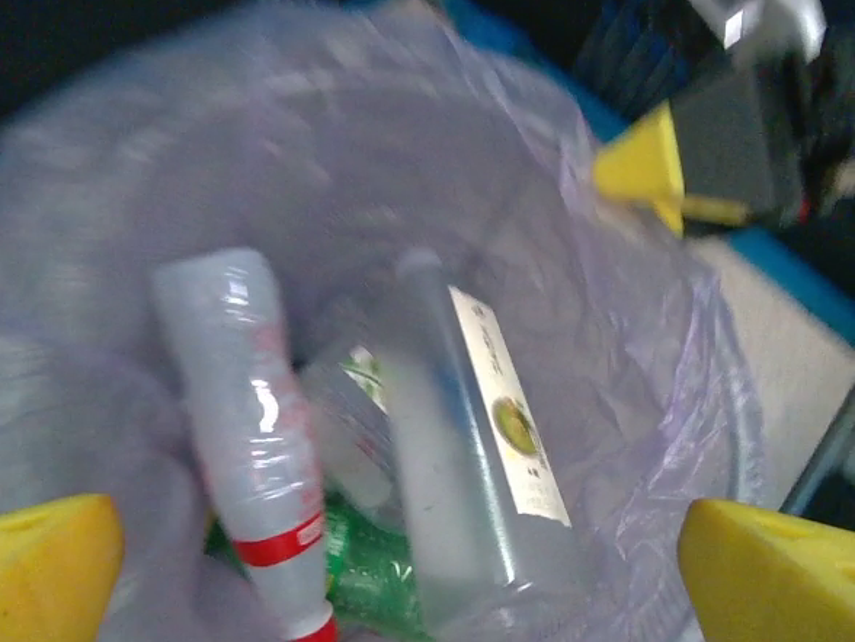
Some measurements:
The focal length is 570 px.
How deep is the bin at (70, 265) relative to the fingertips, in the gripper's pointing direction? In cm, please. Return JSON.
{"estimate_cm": 10.6}
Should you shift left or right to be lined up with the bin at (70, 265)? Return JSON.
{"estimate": "left"}
